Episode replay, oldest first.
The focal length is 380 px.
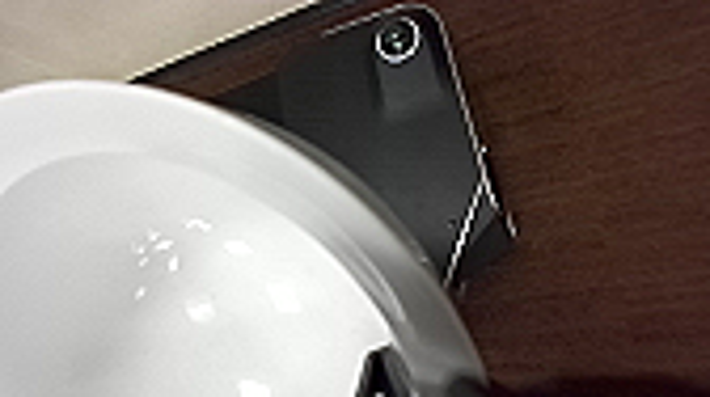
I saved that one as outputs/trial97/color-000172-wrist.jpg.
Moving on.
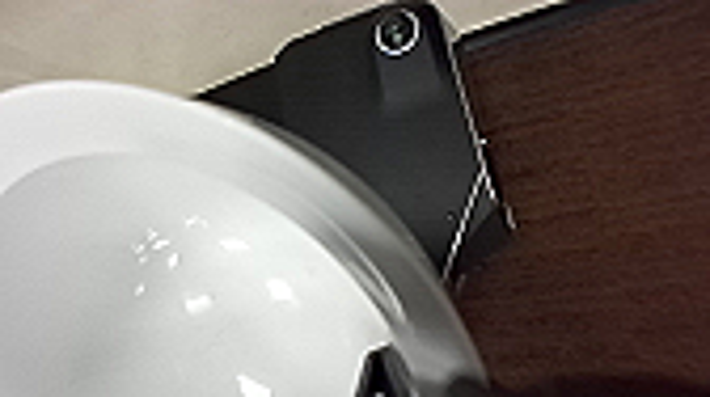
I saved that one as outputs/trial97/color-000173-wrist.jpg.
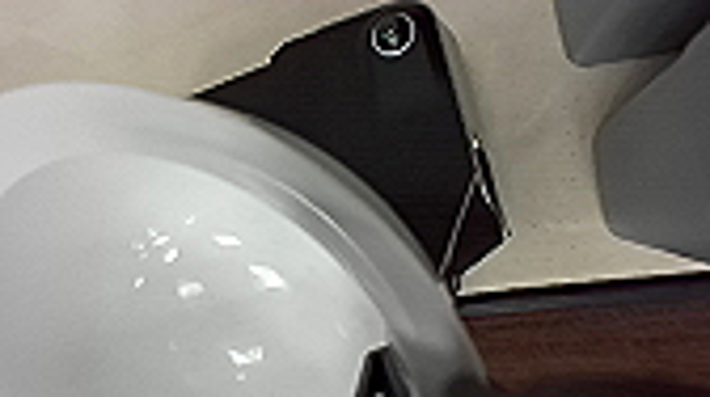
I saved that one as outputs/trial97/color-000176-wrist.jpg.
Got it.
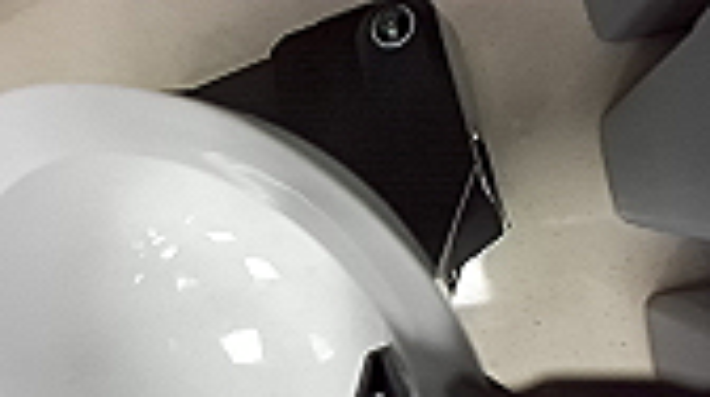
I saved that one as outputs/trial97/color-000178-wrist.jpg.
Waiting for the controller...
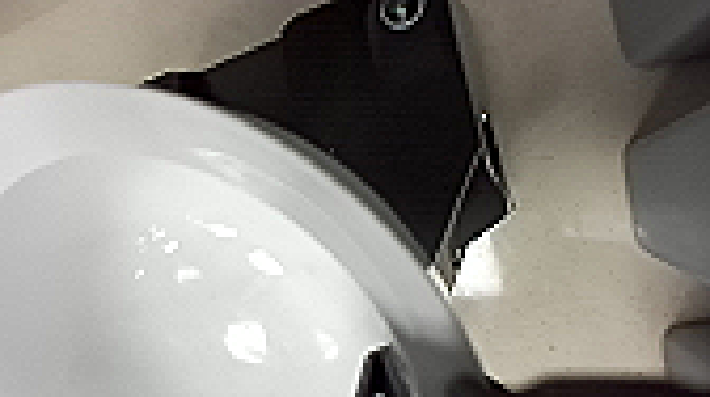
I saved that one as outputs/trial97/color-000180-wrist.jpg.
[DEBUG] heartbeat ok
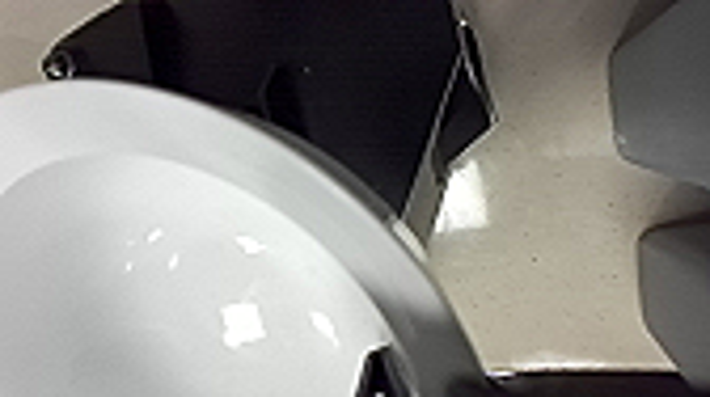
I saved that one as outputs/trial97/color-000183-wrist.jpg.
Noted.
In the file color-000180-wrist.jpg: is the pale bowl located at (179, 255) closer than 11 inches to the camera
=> Yes
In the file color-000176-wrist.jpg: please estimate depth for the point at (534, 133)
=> The depth is 26.5 inches.
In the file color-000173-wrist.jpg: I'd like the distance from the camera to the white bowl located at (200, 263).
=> I'd estimate 6.6 inches.
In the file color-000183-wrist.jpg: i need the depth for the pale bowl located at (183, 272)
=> Around 6.3 inches.
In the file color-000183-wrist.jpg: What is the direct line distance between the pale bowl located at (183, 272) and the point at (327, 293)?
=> Around 2.5 inches, point to point.
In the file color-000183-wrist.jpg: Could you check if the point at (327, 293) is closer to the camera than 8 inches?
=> Yes
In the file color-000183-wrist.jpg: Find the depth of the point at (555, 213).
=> Approximately 26.8 inches.
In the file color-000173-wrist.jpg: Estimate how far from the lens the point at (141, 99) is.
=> Estimated at 4.4 inches.
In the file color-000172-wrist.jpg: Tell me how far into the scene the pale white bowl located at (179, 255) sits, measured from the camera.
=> The depth is 6.4 inches.
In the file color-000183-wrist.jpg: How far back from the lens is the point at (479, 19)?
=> Close to 26.0 inches.
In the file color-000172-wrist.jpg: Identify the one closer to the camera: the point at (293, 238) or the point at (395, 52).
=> That's the point at (293, 238).
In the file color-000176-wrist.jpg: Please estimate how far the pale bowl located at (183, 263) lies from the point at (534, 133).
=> My estimate is 25.8 inches.
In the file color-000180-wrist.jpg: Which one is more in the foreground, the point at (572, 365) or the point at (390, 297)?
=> The point at (390, 297), I think.
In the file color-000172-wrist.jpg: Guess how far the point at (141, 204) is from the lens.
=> I'd say 6.1 inches.
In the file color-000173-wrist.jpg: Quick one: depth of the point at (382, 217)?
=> It's 4.6 inches away.
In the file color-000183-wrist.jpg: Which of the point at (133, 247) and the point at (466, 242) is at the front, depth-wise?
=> the point at (133, 247)
